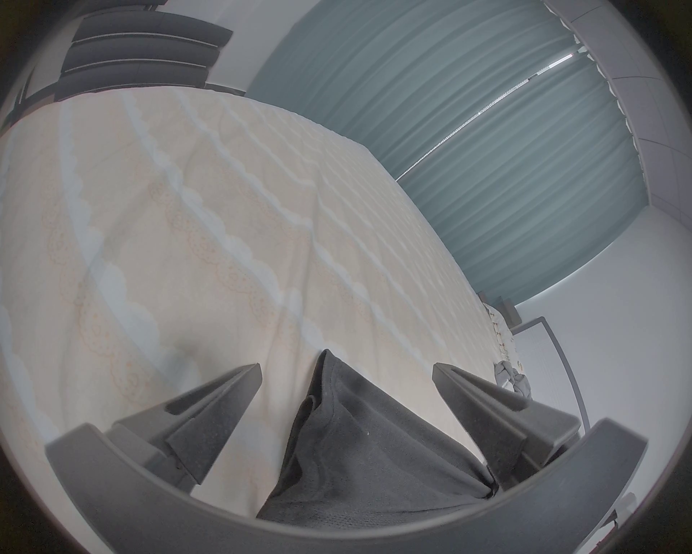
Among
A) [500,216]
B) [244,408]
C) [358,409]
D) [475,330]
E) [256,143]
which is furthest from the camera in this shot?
[500,216]

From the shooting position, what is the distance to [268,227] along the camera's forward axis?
153 mm

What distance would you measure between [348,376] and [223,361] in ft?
0.287

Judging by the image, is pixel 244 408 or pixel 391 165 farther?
pixel 391 165

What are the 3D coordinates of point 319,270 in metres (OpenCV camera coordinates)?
(-0.025, -0.006, 0.172)

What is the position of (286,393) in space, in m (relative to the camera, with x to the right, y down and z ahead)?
(-0.035, 0.069, 0.097)

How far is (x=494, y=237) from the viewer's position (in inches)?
51.39

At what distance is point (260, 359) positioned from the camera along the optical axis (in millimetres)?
97

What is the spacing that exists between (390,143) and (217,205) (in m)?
1.505

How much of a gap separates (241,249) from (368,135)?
5.090 feet

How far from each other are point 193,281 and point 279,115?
1.431 feet

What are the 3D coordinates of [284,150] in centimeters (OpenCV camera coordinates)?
(-9.6, -20.1, 25.4)

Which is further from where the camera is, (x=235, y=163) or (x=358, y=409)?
(x=235, y=163)

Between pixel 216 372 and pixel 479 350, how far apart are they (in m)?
0.675

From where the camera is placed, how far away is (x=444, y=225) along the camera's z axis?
4.617 feet

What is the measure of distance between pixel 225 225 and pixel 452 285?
69.0 cm

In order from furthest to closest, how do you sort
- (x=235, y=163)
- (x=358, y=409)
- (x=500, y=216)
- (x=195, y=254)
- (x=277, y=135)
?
1. (x=500, y=216)
2. (x=277, y=135)
3. (x=235, y=163)
4. (x=358, y=409)
5. (x=195, y=254)

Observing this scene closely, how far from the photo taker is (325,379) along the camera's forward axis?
11.5 centimetres

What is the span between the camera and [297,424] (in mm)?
90

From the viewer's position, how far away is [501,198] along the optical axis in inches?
44.03

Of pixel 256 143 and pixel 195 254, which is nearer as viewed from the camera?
pixel 195 254

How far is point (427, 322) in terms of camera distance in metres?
0.290

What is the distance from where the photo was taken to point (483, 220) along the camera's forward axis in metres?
1.272
